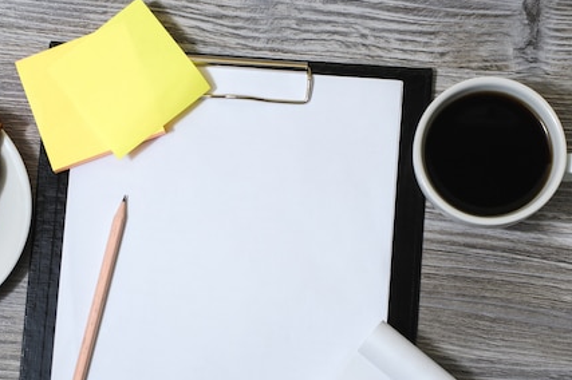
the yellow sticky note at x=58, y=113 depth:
78.5 cm
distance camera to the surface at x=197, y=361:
78.1 cm
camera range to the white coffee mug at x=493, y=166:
75.3 cm
